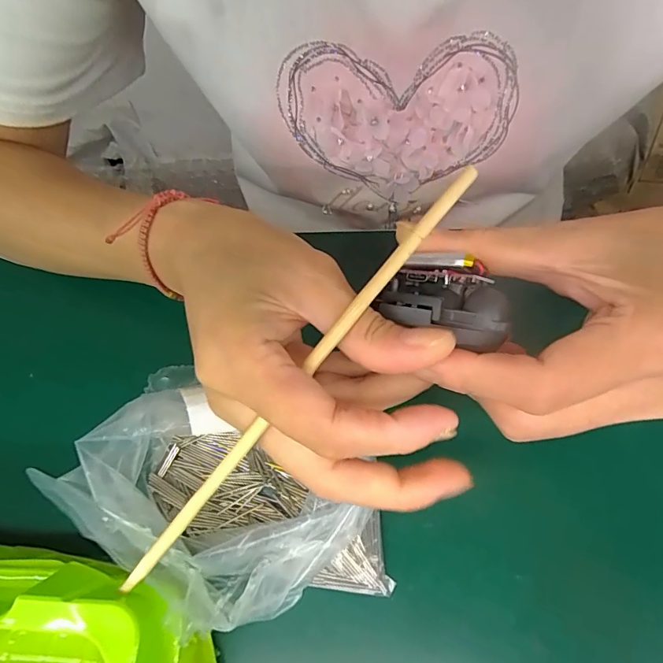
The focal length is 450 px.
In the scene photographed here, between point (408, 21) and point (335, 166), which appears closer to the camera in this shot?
point (408, 21)

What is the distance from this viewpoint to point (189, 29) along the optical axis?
214 millimetres

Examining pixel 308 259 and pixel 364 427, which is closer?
pixel 364 427

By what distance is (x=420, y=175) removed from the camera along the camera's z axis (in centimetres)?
27.8

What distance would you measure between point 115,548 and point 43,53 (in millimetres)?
240

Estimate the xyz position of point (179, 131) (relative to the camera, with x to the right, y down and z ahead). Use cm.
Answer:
(-28.5, -37.3, 83.8)

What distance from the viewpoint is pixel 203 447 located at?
228 millimetres

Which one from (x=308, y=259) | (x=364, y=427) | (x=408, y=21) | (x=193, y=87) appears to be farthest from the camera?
(x=193, y=87)

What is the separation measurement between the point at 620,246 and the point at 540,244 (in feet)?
0.085

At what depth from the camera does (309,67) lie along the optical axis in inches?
9.13

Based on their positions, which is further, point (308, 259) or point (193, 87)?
point (193, 87)

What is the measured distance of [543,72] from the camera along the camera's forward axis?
0.225 metres

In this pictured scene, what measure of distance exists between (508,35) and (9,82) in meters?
0.252

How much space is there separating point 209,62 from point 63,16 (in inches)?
2.76

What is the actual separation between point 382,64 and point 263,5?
61 mm

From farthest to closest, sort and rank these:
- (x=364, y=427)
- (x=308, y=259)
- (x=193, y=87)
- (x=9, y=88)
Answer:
1. (x=193, y=87)
2. (x=9, y=88)
3. (x=308, y=259)
4. (x=364, y=427)

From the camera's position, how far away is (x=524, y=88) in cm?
23.1

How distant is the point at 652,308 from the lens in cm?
13.6

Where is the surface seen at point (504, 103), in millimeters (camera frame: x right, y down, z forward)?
(92, -121, 238)

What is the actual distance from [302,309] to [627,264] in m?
0.112

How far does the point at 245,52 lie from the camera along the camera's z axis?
0.224 m

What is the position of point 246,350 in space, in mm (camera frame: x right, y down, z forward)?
(-27, 6, 142)

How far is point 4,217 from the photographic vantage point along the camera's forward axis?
0.781ft
